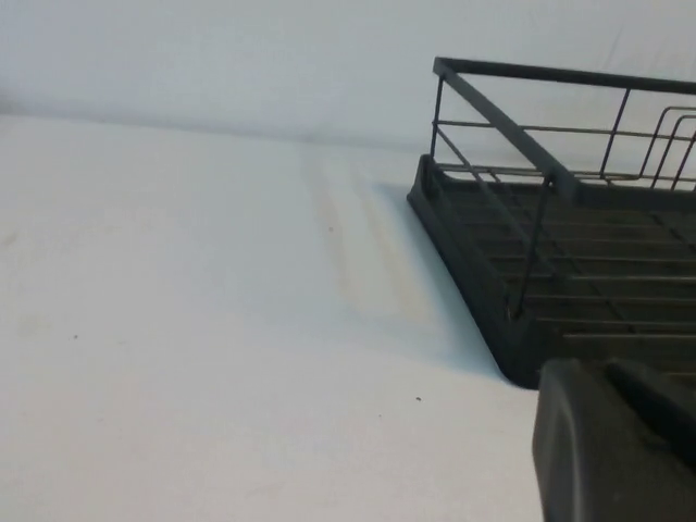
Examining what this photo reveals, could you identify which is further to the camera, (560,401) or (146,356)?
(146,356)

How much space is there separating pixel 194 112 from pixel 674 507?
65.7 cm

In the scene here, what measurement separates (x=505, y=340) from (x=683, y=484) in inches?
13.43

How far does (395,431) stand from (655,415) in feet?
0.907

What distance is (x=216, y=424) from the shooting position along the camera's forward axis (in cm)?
35.2

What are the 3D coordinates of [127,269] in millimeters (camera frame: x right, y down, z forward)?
(-151, 0, 468)

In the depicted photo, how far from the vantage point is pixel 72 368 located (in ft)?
1.236

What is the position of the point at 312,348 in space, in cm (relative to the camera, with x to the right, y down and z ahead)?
(-1.8, 5.0, 41.6)

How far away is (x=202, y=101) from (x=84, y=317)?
0.323 meters

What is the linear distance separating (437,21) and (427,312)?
1.077 feet

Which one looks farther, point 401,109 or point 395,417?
point 401,109

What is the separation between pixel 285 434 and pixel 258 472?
1.16 inches

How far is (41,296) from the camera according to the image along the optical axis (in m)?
0.429

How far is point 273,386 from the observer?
382 mm

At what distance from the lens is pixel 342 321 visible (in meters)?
0.445

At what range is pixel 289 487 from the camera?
320 mm

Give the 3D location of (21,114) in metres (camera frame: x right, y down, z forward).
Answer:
(-0.334, -0.162, 0.694)

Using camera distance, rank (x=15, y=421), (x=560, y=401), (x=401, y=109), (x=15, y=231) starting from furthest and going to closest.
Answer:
1. (x=401, y=109)
2. (x=15, y=231)
3. (x=15, y=421)
4. (x=560, y=401)

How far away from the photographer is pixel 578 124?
71.0 cm

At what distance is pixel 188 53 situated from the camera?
646 mm

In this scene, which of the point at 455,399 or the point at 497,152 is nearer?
the point at 455,399

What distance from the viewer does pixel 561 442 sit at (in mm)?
89

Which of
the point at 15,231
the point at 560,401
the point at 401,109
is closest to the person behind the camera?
the point at 560,401
